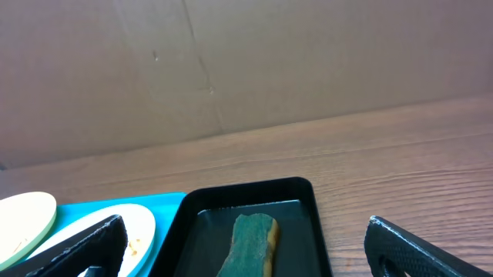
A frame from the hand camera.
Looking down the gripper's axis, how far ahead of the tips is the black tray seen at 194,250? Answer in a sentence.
The forward distance from the fingertips along the gripper's pointing direction to the black tray seen at 194,250 is 16.0 cm.
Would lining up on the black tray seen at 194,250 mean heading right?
no
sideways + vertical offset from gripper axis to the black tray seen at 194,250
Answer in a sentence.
The alignment correction needed for the black tray seen at 194,250 in the tool frame is 6.5 cm to the left and 19.5 cm down.
